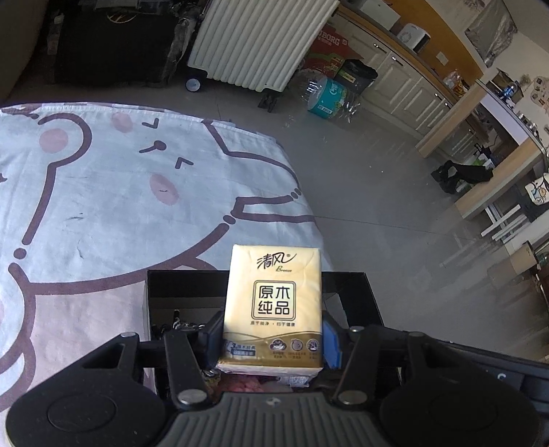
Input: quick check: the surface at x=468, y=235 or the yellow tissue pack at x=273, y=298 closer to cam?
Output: yellow tissue pack at x=273, y=298
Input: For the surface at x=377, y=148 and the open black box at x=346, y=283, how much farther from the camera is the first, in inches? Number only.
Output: 38.0
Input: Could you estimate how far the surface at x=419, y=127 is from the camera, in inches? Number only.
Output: 71.5
